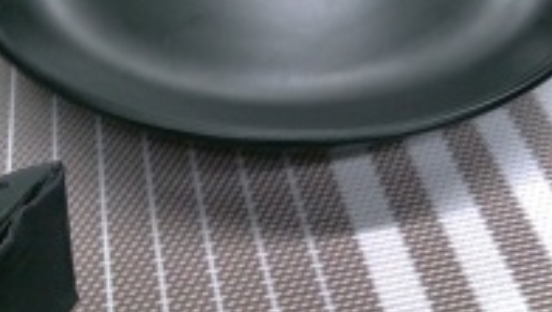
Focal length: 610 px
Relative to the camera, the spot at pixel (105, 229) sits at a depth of 15.8 centimeters.
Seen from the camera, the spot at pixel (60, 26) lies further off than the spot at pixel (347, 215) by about 2.5 centimeters.
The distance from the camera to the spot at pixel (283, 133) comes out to 14.2 centimeters.
